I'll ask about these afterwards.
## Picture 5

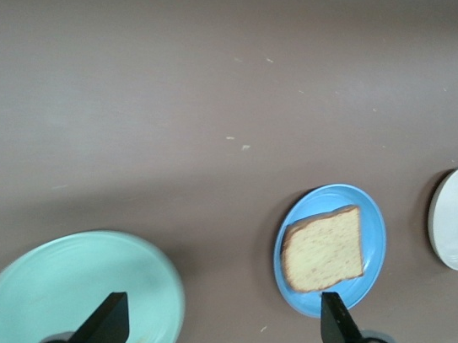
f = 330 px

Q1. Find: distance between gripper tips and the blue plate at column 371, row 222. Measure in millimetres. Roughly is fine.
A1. 398 mm

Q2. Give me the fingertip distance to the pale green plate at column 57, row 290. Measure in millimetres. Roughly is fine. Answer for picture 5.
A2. 274 mm

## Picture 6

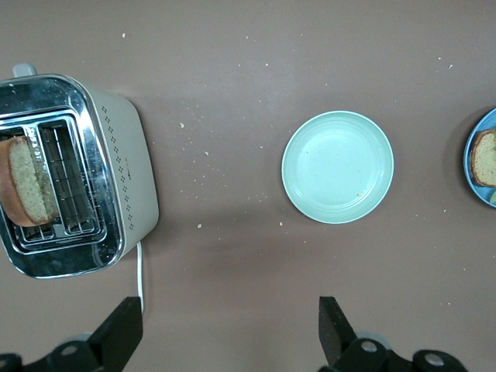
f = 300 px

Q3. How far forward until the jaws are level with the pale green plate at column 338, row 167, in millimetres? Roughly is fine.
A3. 388 mm

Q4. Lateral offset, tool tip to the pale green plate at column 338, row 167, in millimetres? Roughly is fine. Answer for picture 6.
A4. right by 170 mm

